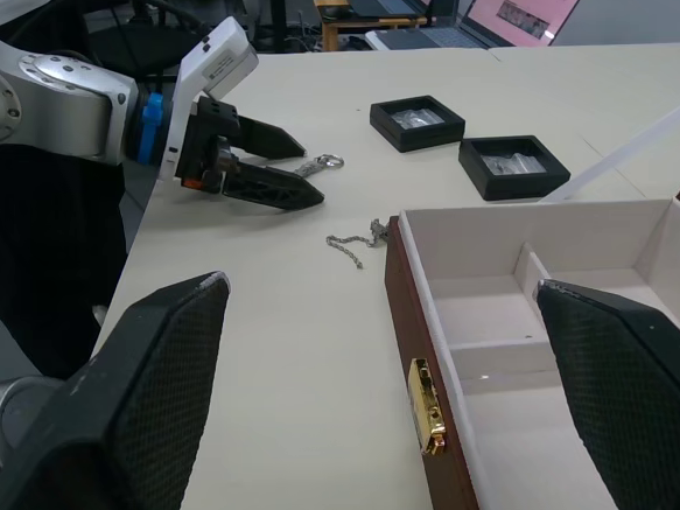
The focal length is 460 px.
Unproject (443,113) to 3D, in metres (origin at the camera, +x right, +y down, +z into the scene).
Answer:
(0.102, -0.139, 0.446)

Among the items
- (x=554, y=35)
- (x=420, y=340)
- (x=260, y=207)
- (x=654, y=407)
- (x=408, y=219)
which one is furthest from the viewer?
(x=554, y=35)

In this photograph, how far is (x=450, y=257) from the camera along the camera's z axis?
0.27 meters

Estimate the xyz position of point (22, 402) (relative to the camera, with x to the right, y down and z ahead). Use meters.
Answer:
(-0.234, 0.108, 0.338)

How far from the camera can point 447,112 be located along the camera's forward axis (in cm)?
44.0

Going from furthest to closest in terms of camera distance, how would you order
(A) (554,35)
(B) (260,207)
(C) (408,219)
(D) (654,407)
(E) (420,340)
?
(A) (554,35)
(B) (260,207)
(C) (408,219)
(E) (420,340)
(D) (654,407)

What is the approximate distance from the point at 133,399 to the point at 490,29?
1.23m

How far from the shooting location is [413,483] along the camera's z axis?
19.7cm

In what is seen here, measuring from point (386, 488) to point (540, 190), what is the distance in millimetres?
260

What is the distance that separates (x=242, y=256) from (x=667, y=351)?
0.886ft

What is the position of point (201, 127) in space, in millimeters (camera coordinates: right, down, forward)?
(-95, -87, 312)

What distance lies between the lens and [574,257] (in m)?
0.27

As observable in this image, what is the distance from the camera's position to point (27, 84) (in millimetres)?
274

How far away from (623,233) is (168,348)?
0.28 m

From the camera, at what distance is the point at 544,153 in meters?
0.38

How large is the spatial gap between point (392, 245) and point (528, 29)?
3.180 ft

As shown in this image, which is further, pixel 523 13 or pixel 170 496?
pixel 523 13

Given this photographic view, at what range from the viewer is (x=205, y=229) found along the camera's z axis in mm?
331

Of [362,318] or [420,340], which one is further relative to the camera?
[362,318]

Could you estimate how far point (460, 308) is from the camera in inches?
10.44

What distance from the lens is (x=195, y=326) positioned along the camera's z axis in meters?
0.08

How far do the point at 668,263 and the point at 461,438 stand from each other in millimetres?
192

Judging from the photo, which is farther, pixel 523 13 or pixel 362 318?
pixel 523 13
